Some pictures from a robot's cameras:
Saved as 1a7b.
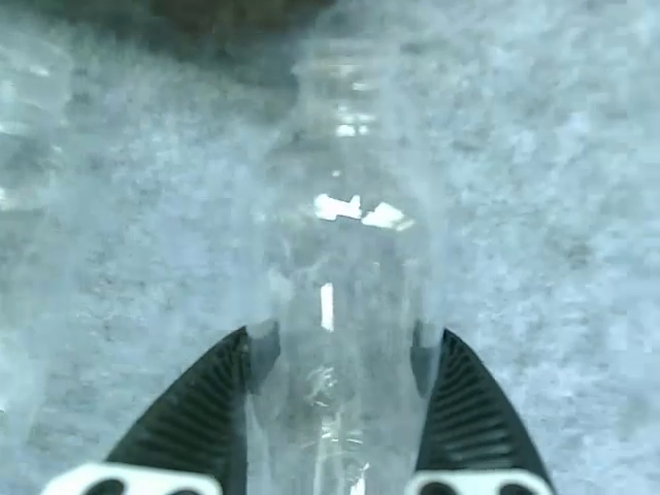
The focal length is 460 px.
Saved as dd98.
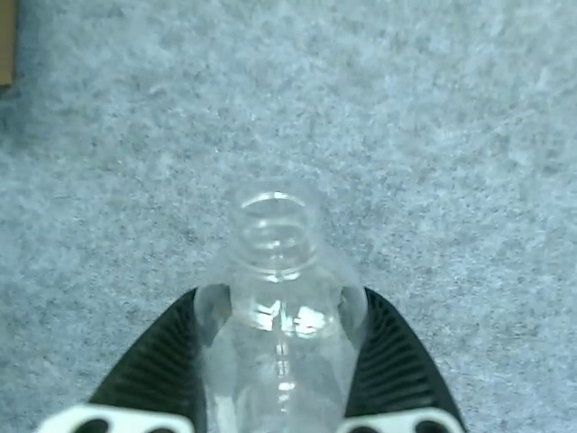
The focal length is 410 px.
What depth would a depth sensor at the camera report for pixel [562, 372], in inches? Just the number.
7.5
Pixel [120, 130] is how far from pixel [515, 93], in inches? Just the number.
5.6
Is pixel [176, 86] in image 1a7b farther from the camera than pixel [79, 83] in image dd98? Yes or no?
no
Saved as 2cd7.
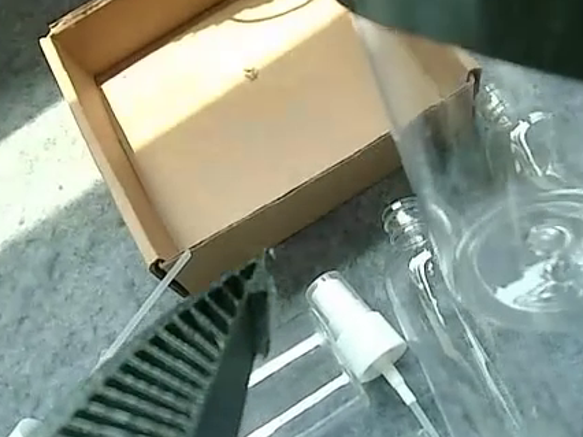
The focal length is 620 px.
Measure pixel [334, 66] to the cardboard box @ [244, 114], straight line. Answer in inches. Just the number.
2.1
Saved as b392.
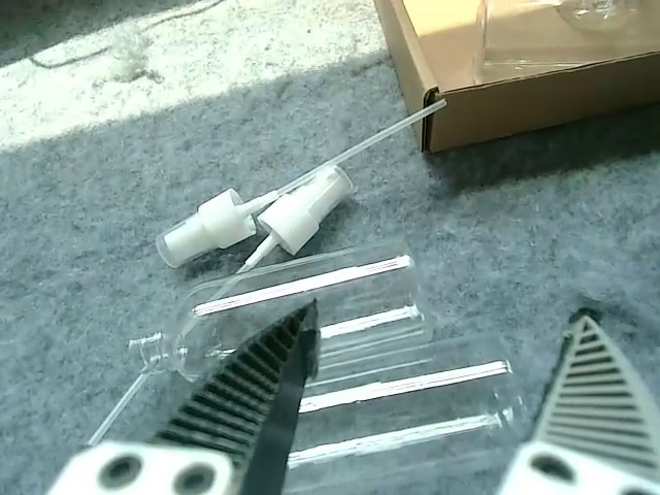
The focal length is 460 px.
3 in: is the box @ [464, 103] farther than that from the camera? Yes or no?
yes
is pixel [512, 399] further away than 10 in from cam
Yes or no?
no
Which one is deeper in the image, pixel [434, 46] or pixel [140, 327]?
pixel [434, 46]
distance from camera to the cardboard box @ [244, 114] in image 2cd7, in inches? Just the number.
12.3
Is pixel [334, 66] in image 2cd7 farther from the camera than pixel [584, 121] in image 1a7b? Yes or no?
yes
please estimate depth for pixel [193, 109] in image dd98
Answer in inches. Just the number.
5.8
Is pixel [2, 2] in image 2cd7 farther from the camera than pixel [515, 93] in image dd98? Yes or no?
yes
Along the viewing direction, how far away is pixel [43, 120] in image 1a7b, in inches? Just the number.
4.1
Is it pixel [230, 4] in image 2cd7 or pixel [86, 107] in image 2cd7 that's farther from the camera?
pixel [230, 4] in image 2cd7
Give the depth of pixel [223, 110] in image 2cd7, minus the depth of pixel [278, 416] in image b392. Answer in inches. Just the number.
8.5
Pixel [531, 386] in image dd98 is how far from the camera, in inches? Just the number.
7.7
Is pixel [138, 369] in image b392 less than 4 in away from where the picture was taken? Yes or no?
no
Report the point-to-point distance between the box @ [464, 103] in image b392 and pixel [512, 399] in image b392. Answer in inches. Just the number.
4.6
